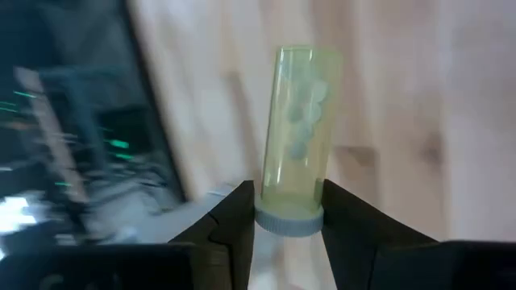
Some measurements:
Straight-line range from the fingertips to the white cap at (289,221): 1.1 inches.
